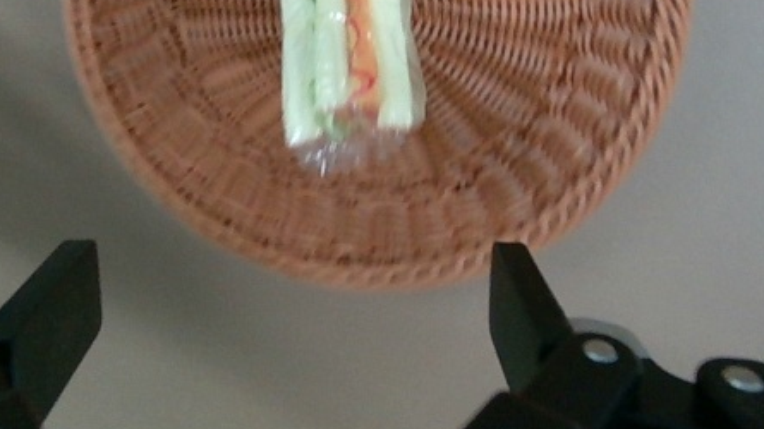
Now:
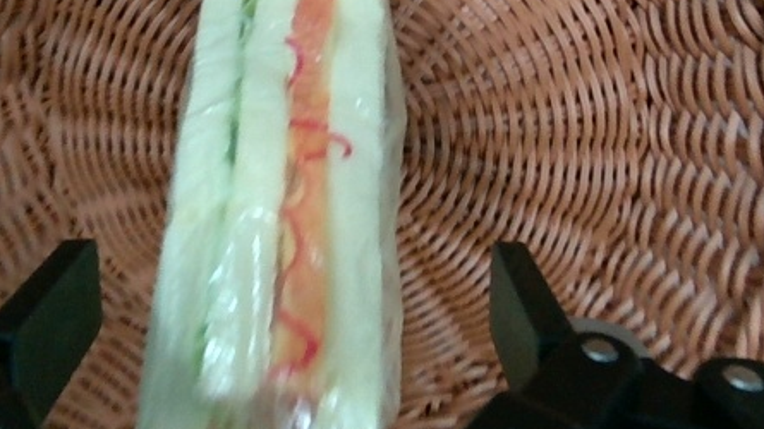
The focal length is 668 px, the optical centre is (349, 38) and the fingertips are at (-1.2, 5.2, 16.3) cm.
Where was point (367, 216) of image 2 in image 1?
[394, 14]
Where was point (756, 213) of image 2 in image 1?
[644, 10]
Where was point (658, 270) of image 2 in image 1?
[596, 64]
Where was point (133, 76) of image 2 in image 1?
out of view
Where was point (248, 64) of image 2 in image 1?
out of view
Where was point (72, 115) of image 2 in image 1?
[194, 15]
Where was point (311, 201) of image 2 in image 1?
[362, 11]
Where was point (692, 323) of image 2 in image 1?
[618, 91]
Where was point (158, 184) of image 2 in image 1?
[257, 53]
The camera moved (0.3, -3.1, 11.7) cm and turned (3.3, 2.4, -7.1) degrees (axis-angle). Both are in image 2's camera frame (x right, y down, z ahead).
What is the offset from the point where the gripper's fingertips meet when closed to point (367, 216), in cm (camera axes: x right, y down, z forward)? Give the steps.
Match in image 1: (394, 14)
Lens distortion: small
Corrected for the turn = (394, 14) rotated by (-3.3, -2.4, 7.1) degrees = (366, 56)
Parallax in y = 56 - 216 = -160 px
Pixels from centre = 56 - 38 = 18 px
Depth = (focal length * move down - pixels from centre * move ahead) / parallax = (668 * (-3.1) - 18 * 11.7) / (-160) = (-2070.8 - 210.6) / (-160) = -2281.4 / (-160) = 14.3 cm
Right of the camera = (x - centre x) * depth / focal length = (367 - 349) * 14.3 / 668 = 0.4 cm
Down from the camera = (y - centre y) * depth / focal length = (216 - 38) * 14.3 / 668 = 3.8 cm
From the fingertips = (right, down, depth) - fingertips = (0.4, 3.8, 14.3) - (-1.2, 5.2, 16.3) = (1.6, -1.4, -2.0) cm
Would closing now pinch that exact spot? maybe
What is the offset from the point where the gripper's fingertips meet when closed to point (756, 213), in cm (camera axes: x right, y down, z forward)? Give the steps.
Match in image 1: (644, 10)
Lens distortion: small
Corrected for the turn = (644, 10) rotated by (-3.3, -2.4, 7.1) degrees = (610, 83)
Parallax in x = 610 - 756 = -146 px
Pixels from centre = 610 - 349 = 261 px
Depth = (focal length * move right - pixels from centre * move ahead) / parallax = (668 * 0.3 - 261 * 11.7) / (-146) = (200.4 - 3053.7) / (-146) = -2853.3 / (-146) = 19.5 cm
Right of the camera ≈ 12.0 cm
Down from the camera ≈ 5.2 cm
From the fingertips = (right, down, depth) - fingertips = (12.0, 5.2, 19.5) - (-1.2, 5.2, 16.3) = (13.2, 0.0, 3.2) cm
Would closing now pinch that exact spot? no
